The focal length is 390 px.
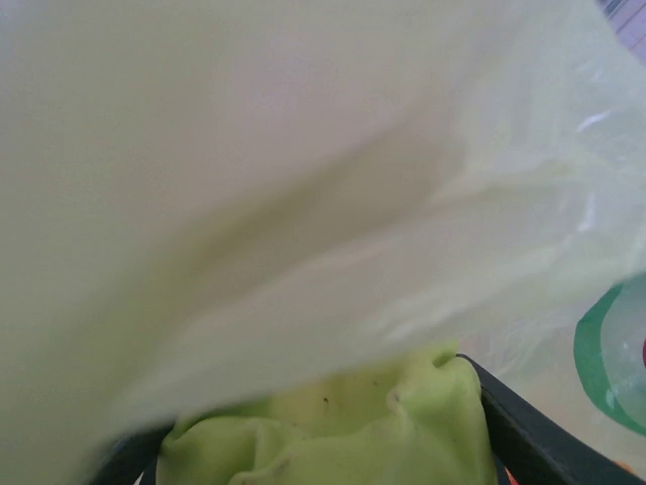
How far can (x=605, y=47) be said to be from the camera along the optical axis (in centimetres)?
61.1

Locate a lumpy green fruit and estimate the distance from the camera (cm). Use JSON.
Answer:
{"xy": [333, 409], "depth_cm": 11.6}

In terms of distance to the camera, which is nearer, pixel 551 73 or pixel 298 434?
pixel 298 434

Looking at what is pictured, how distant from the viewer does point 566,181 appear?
1.742ft

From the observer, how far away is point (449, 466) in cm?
10.4

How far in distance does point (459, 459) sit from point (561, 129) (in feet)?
1.963

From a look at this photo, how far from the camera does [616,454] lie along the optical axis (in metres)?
0.301

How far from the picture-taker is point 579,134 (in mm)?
579

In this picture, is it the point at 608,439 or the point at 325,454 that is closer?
the point at 325,454

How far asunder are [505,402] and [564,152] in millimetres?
565

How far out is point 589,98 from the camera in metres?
0.591

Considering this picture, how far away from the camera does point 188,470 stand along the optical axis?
104 millimetres

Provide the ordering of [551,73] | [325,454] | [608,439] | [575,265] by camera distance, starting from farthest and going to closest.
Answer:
1. [551,73]
2. [575,265]
3. [608,439]
4. [325,454]

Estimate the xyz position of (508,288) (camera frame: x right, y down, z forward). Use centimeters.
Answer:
(22.6, 5.8, 46.7)

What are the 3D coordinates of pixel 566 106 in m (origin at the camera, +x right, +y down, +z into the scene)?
(0.368, -0.198, 0.578)

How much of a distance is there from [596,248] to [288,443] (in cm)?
56.3

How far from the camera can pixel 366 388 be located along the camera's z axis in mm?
115
